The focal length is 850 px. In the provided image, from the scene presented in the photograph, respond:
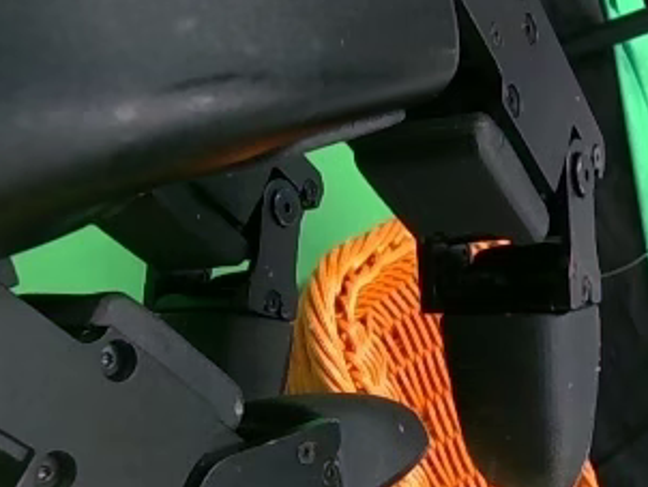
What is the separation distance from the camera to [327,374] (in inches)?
10.08

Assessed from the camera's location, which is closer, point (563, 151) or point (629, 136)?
point (563, 151)

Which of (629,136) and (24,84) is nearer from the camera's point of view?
(24,84)

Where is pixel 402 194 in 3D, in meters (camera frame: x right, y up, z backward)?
(0.012, 0.007, -0.124)

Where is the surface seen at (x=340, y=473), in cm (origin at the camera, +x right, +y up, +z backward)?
(0.2, -3.1, -11.3)

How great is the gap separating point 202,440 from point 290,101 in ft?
0.14

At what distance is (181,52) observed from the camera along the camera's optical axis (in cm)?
6.8

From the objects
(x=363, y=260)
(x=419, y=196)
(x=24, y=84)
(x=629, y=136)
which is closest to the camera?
(x=24, y=84)

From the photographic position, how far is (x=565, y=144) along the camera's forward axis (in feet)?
0.43

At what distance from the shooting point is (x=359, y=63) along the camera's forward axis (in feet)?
0.27

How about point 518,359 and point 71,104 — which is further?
point 518,359

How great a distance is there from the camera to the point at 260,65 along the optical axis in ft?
0.24

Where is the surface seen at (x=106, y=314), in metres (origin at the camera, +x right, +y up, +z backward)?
(-0.022, -0.007, -0.092)

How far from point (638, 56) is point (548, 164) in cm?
82.9

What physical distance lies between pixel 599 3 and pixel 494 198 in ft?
2.62

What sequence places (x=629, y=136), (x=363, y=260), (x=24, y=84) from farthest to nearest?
(x=629, y=136), (x=363, y=260), (x=24, y=84)

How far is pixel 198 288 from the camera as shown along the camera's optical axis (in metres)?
0.14

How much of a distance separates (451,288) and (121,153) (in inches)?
3.21

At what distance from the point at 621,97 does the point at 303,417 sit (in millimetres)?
812

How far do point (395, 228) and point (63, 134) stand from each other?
10.26 inches

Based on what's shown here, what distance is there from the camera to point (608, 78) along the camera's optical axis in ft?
2.77

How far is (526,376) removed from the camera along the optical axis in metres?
0.13

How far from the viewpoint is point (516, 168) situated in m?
0.12
